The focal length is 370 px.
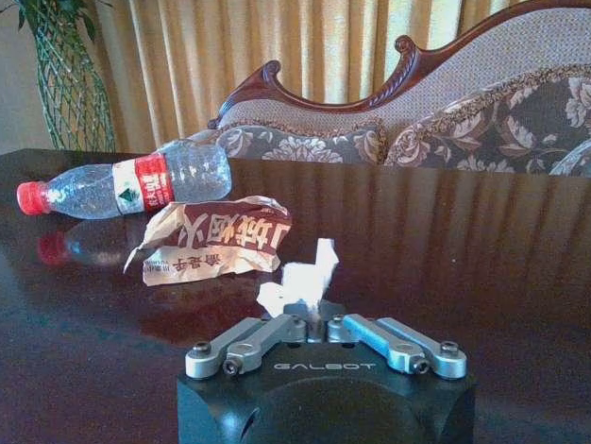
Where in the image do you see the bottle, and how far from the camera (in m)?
(128,181), 0.365 m

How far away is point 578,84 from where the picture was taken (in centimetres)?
114.2

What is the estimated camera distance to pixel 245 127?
1524 mm

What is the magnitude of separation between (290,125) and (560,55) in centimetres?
100.3

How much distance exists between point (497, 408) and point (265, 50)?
225.4 centimetres

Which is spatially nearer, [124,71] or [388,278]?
[388,278]

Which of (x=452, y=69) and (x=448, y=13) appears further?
(x=448, y=13)

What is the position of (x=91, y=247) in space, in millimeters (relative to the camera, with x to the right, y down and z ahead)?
(-187, 24, 336)

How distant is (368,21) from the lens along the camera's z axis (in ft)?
6.31

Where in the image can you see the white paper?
(304,282)

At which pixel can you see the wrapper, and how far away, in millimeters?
[212,245], 276 millimeters

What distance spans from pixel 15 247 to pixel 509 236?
45.4 cm

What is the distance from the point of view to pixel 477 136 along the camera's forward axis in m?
1.26

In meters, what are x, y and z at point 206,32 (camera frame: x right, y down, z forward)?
(-0.527, -1.122, 2.182)

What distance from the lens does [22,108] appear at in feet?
7.84

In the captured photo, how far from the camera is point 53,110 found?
182.4 cm

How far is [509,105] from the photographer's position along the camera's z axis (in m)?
1.21

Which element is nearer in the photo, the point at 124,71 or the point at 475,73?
the point at 475,73

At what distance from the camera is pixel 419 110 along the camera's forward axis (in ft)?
4.86

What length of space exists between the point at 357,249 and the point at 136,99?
257.8 centimetres
